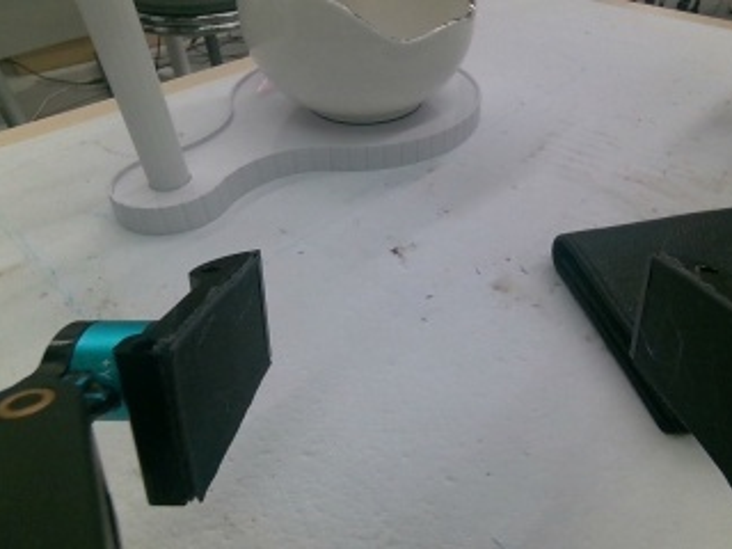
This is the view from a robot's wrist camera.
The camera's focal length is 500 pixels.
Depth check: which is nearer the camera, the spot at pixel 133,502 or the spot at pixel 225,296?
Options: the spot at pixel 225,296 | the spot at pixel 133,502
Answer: the spot at pixel 225,296
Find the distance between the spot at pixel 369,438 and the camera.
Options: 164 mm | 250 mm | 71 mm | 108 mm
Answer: 164 mm
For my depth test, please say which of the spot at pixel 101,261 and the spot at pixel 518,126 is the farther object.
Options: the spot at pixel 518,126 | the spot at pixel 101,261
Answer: the spot at pixel 518,126
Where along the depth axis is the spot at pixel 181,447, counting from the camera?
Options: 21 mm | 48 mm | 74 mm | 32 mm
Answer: 74 mm
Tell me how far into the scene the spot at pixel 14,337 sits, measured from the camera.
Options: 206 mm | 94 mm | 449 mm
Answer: 206 mm
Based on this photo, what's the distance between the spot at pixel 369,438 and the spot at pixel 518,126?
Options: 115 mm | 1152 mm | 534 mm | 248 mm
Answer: 248 mm
